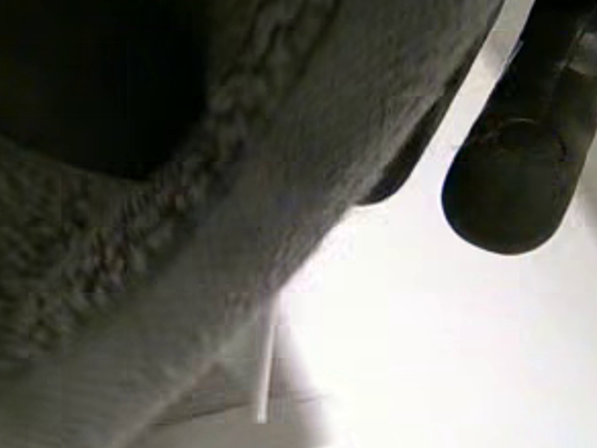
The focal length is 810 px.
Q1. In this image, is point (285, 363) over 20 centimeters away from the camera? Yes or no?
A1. Yes

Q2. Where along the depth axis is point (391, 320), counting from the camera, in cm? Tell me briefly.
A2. Approximately 34.8 centimeters.

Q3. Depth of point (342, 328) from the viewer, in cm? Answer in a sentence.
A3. The camera is 31.6 centimeters from point (342, 328).

